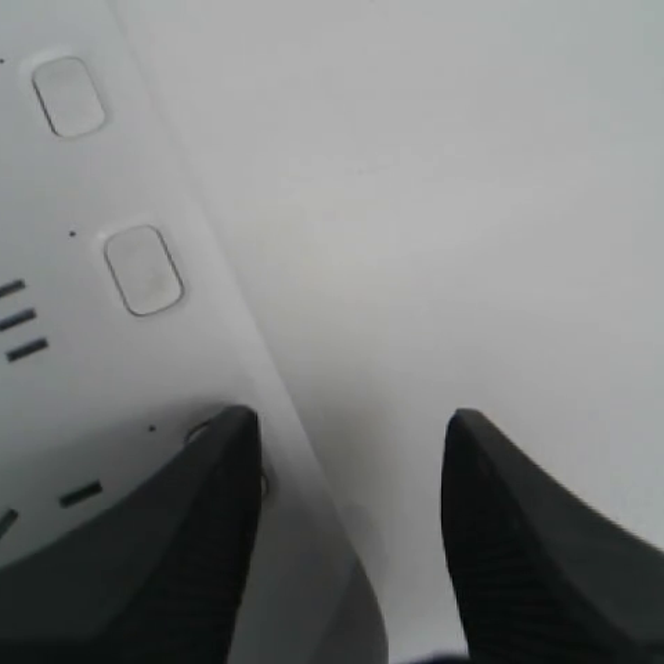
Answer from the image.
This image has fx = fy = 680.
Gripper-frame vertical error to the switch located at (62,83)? Move 6.7 cm up.
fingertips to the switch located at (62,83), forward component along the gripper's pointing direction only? The switch located at (62,83) is 4.8 cm ahead.
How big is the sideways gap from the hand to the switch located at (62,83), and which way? Around 5.9 cm to the left.
